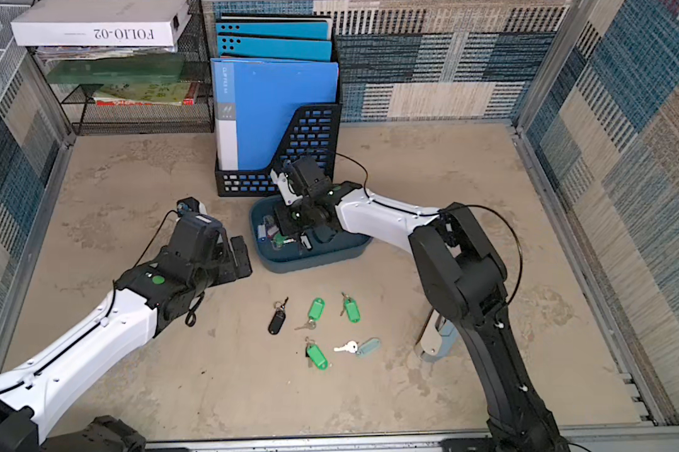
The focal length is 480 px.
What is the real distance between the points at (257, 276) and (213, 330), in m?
0.14
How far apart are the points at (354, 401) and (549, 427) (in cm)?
29.6
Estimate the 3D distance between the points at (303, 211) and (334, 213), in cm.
12.2
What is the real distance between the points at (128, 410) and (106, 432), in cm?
18.6
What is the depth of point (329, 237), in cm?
86.6
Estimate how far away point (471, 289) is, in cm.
59.5
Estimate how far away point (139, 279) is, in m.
0.60
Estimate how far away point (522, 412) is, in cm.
63.8
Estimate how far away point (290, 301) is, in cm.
93.7
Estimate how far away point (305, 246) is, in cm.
100.1
